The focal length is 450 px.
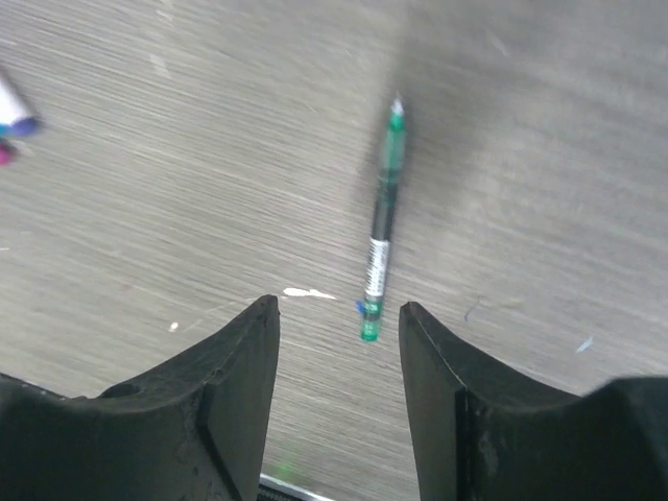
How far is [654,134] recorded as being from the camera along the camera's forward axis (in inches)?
6.95

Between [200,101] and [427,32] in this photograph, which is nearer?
[427,32]

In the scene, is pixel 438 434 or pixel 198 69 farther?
pixel 198 69

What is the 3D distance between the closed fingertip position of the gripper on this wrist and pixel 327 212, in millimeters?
81

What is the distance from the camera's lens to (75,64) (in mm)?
214

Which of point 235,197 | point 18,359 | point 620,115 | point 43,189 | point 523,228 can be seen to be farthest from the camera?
point 18,359

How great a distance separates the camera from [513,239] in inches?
8.13

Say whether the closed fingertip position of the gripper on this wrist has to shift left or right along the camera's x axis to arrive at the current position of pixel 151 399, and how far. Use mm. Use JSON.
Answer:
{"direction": "left", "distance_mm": 29}

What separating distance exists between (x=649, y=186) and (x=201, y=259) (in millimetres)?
216

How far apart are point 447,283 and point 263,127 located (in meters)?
0.115

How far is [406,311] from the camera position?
0.134 m

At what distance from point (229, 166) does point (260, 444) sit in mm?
141

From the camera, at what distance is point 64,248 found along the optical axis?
262 mm

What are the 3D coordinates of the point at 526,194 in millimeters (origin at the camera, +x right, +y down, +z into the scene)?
(85, -25, 197)

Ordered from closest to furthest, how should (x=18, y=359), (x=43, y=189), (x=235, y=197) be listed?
(x=235, y=197)
(x=43, y=189)
(x=18, y=359)

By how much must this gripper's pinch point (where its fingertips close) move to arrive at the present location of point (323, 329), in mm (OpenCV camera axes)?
(-7, 24, 100)

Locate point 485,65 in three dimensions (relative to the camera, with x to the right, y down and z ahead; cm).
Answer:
(6.1, -7.4, 17.9)

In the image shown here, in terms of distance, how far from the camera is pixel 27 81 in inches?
8.78

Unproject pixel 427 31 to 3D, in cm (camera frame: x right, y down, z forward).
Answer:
(3.7, -8.7, 17.9)

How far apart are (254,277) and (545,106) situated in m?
0.161

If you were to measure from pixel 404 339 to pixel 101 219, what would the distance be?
0.630 feet

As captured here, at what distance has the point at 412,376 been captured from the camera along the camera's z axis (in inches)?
4.54

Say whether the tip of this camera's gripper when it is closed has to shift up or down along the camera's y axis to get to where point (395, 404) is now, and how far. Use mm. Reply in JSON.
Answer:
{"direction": "down", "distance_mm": 70}

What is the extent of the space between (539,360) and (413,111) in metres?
0.143

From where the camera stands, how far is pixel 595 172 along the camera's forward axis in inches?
7.38

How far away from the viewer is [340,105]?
19.8 centimetres

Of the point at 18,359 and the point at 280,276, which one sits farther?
the point at 18,359
